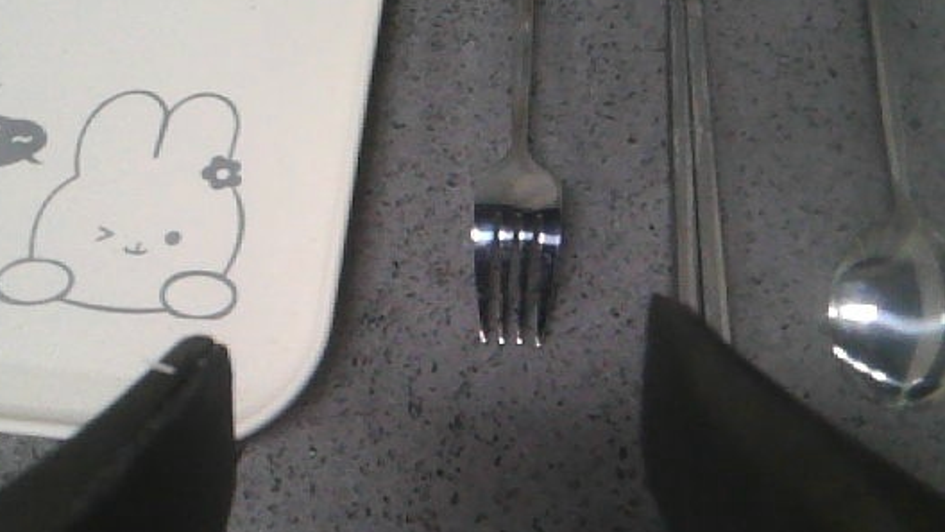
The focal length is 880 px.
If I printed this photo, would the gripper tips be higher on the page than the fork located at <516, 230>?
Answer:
no
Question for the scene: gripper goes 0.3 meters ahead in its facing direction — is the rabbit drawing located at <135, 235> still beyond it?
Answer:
no
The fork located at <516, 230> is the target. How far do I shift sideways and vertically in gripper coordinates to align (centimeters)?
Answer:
2.1 centimeters to the right / 3.6 centimeters down
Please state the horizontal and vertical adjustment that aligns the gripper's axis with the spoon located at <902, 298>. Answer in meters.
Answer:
0.121 meters to the right / 0.047 meters down
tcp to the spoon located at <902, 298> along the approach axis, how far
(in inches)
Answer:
4.2 inches
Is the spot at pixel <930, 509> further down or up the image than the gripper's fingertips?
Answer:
down
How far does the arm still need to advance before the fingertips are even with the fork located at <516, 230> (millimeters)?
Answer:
124 millimeters
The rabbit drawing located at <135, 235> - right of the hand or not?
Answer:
no
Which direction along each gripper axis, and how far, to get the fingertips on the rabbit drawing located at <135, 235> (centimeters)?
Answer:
8.6 centimeters to the left / 3.9 centimeters down / 12.7 centimeters forward
